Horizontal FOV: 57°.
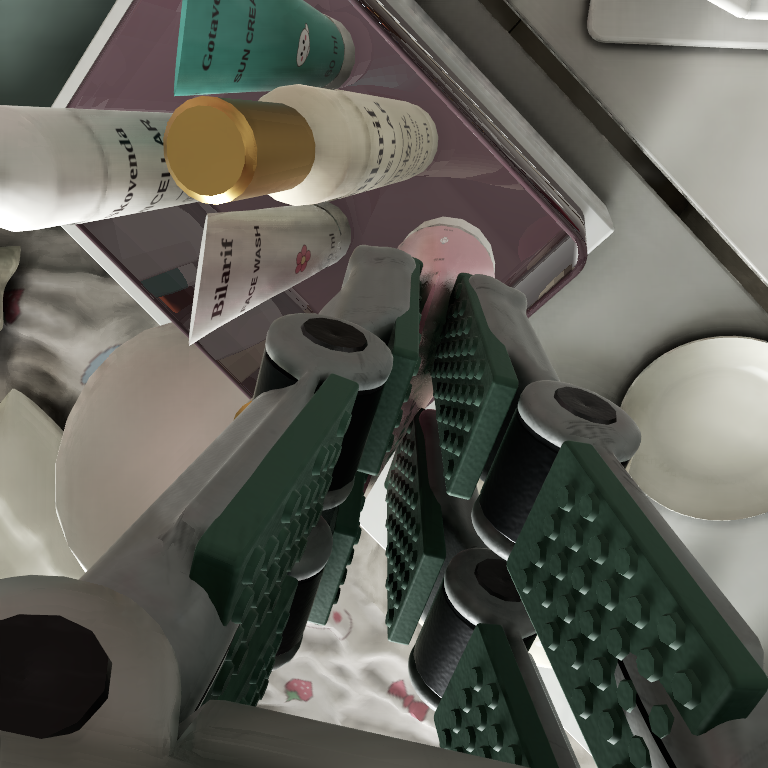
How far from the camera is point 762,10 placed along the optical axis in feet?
1.06

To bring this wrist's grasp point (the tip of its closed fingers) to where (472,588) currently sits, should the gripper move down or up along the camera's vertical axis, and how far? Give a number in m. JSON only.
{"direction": "down", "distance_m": 0.022}

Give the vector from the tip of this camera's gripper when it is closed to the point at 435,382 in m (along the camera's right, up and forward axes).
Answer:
(0.006, 0.007, 0.001)

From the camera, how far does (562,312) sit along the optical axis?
1.488 ft

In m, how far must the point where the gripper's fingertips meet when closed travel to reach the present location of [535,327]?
0.35

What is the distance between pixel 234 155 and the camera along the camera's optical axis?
155 mm

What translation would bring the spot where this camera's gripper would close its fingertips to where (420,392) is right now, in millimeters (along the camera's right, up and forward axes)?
(4, 5, 7)

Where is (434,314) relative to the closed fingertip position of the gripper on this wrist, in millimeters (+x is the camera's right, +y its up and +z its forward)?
(5, 18, -6)

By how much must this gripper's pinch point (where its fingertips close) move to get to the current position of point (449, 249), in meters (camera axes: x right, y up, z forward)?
(0.012, 0.037, 0.032)

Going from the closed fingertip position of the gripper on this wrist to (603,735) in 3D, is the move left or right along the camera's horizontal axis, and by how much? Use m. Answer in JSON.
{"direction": "right", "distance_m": 0.017}

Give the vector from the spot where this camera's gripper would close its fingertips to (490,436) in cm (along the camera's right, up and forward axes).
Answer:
(1.1, -0.1, -3.2)

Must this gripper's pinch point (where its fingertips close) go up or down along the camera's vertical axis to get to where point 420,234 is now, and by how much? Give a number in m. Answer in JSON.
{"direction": "up", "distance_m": 0.049}

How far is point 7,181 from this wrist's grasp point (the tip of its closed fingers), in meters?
0.14

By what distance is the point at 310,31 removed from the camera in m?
0.28

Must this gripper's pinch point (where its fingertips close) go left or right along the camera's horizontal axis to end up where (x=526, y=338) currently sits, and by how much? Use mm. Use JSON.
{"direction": "right", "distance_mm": 19}

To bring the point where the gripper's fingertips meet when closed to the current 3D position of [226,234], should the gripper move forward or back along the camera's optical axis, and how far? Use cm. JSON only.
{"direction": "forward", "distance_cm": 12.0}

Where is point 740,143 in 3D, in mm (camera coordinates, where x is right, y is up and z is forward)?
(196, 132, 389)

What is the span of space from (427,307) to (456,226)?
11.2cm
